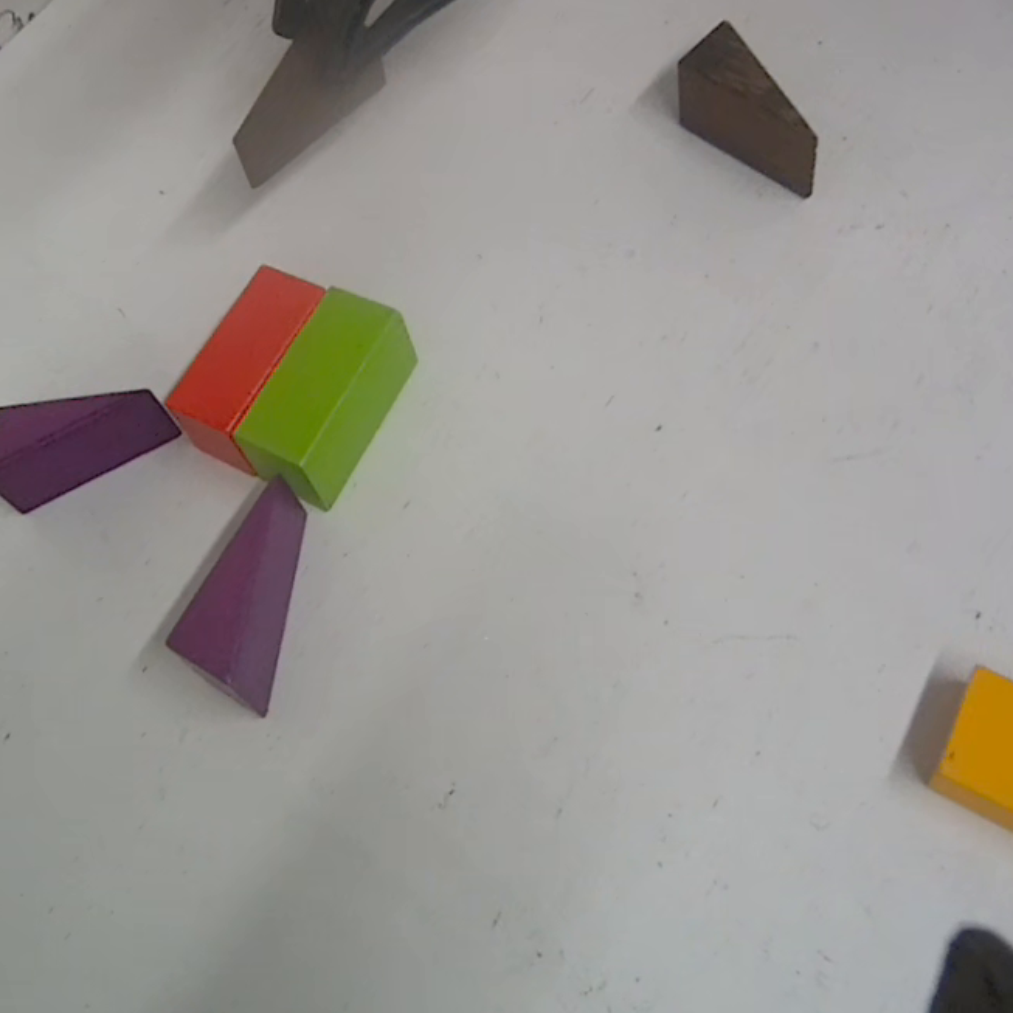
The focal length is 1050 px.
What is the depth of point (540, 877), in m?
0.27
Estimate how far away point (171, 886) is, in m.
0.29
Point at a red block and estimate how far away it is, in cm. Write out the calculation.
Pixel: (270, 309)
Endpoints: (203, 449), (276, 271)
Apparent size = sqrt((276 - 203)**2 + (449 - 271)**2) = 192 px
Real size ~ 6.3 cm
Depth = focal length * real size / apparent size = 1050 * 6.3 / 192 = 34.5 cm
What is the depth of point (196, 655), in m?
0.30
